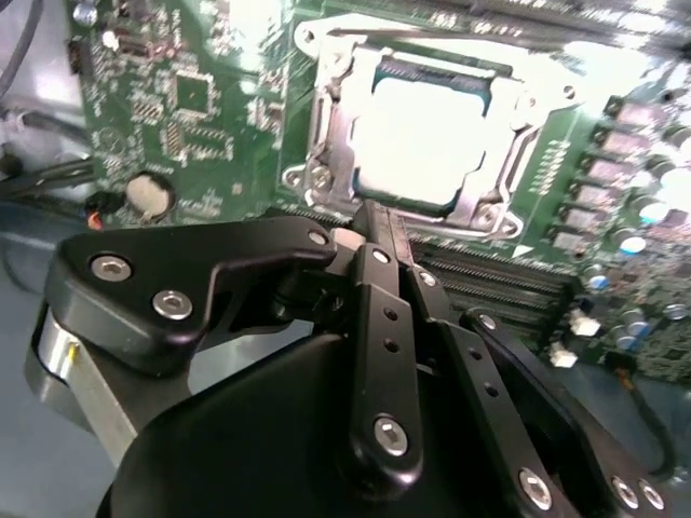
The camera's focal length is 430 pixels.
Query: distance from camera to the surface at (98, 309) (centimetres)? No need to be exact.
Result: 7 cm
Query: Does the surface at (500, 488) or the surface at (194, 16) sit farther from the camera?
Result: the surface at (194, 16)
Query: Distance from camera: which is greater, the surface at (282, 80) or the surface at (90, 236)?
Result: the surface at (282, 80)
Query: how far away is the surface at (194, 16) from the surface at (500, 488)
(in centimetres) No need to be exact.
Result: 18 cm
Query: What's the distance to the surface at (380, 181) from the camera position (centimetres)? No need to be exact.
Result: 17 cm
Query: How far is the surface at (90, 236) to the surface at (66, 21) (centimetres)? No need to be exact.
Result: 14 cm
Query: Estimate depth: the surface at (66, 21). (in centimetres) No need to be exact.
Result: 17 cm
